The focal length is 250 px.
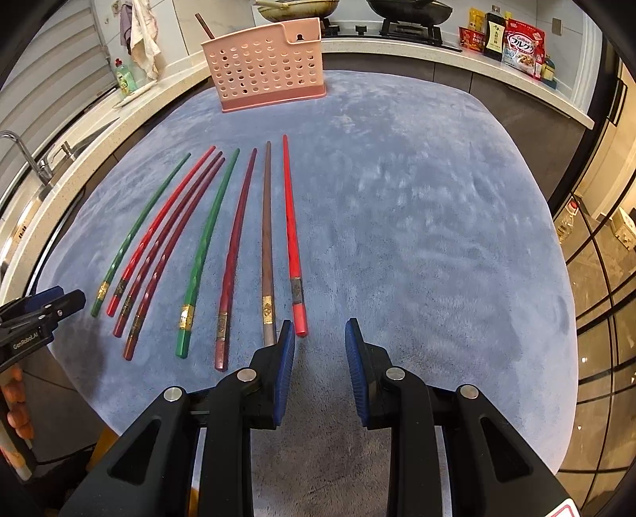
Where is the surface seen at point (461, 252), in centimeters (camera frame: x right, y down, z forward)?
(11.3, -1.2, 17.3)

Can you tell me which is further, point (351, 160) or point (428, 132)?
point (428, 132)

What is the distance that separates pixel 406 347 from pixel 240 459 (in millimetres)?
124

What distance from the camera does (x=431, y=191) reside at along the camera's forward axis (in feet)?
0.680

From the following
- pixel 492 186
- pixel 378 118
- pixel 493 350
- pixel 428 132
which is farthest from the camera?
pixel 378 118

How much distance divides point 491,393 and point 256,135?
0.369 m

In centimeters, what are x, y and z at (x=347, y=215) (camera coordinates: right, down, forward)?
(2.3, -4.3, 20.0)

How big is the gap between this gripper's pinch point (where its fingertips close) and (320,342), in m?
0.025

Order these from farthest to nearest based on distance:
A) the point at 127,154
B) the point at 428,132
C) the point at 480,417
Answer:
the point at 127,154 → the point at 428,132 → the point at 480,417

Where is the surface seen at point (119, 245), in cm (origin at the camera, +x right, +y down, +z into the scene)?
(-23.1, -2.6, 21.4)

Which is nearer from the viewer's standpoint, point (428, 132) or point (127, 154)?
point (428, 132)

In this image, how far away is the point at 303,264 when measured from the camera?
18.1cm

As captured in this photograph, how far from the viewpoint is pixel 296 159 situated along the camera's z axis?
0.247 m

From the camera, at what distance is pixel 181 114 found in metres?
0.403

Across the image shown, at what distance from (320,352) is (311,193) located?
5.48 inches

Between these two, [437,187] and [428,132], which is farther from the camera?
[428,132]

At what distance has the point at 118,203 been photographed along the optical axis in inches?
10.13

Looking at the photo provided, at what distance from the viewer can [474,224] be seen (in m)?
0.185

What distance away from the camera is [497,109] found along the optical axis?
1.669ft

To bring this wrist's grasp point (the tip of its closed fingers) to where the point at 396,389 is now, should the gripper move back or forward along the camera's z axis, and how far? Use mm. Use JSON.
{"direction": "back", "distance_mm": 58}

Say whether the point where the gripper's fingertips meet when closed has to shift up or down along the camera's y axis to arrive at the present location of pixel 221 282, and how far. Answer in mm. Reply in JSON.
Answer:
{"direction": "up", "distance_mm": 25}

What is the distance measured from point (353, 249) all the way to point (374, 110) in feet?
0.827

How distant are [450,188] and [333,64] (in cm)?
64.8

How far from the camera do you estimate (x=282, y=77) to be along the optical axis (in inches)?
11.98

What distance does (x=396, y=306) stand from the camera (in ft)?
0.518

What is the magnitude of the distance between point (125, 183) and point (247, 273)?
0.303 metres

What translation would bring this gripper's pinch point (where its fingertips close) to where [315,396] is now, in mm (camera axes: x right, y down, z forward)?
(-4, 41, 5)
